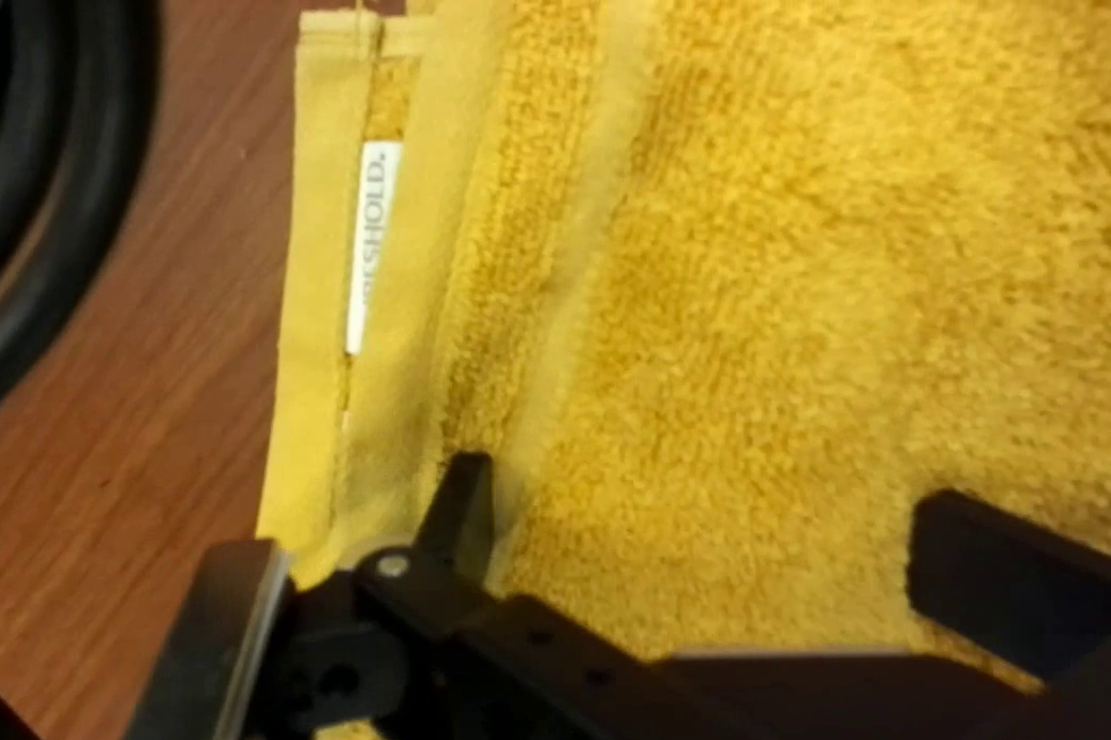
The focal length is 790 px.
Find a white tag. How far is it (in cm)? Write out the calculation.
Location: (372, 245)
Edges: (352, 356), (383, 140)
Apparent size = √((383 − 352)² + (356 − 140)²) = 218 px
True size ≈ 4.6 cm
Distance = focal length × true size / apparent size = 790 × 4.6 / 218 = 16.7 cm
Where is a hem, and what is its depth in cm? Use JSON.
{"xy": [313, 269], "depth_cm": 17.2}
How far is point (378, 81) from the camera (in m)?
0.164
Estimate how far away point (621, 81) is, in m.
0.146
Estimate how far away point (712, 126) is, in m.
0.143
